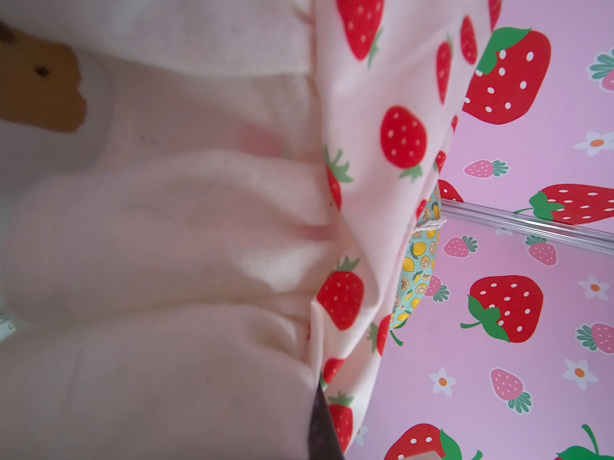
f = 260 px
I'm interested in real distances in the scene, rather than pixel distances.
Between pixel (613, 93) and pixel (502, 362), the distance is 56.5 cm.
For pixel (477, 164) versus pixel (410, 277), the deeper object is pixel (477, 164).
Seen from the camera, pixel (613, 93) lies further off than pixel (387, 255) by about 35.7 cm.
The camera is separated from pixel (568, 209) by 67.4 cm.
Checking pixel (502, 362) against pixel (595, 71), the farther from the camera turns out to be pixel (502, 362).
